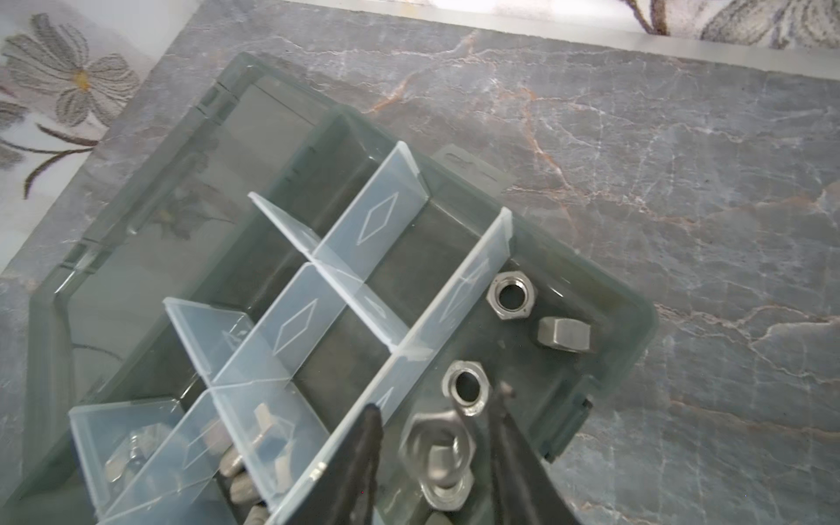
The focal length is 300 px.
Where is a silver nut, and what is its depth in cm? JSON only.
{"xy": [523, 296], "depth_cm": 16.3}
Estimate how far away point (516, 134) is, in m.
0.21
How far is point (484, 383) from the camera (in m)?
0.15
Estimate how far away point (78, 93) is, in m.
0.35
